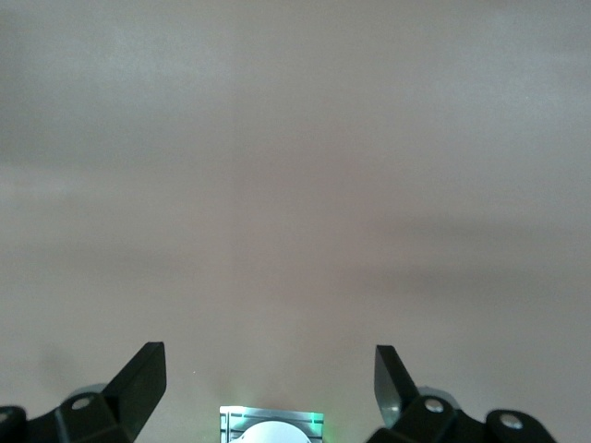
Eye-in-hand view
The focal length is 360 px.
the spot at pixel (24, 98) distance to camera (m) ... 0.53
the spot at pixel (95, 300) distance to camera (m) ... 0.61
the spot at pixel (384, 187) distance to camera (m) ... 0.55
the spot at pixel (477, 245) distance to camera (m) ... 0.57
